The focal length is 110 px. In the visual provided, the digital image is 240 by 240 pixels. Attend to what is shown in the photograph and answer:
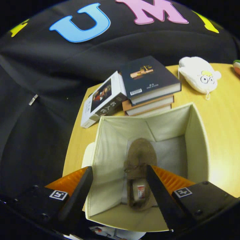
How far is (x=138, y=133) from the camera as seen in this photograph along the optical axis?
291 millimetres

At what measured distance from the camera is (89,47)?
48.8 cm

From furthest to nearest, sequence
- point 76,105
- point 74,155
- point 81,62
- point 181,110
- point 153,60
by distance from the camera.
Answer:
1. point 76,105
2. point 81,62
3. point 74,155
4. point 153,60
5. point 181,110

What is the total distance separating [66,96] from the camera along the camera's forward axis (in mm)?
828

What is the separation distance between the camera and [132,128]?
272 mm

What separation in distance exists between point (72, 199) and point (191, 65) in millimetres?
507

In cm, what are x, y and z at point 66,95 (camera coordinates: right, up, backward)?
(-44.3, 23.6, -82.0)

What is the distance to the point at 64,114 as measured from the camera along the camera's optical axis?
2.960 ft

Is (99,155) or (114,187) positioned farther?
(114,187)

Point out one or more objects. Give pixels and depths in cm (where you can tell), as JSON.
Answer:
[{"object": "table", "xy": [224, 109]}, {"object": "open box", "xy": [199, 139], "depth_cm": 15.1}, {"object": "white plush toy", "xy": [200, 78], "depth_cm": 28.7}]

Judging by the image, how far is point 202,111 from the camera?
31.0cm

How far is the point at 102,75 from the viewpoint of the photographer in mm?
681

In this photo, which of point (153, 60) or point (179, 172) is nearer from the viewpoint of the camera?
point (179, 172)

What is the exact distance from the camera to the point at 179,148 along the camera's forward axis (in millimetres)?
271

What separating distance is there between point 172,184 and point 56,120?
1005mm

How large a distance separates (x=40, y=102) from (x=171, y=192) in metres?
1.03

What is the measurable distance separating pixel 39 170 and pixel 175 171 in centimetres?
90.6

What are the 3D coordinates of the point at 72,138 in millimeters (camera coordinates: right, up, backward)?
(-263, -114, -553)
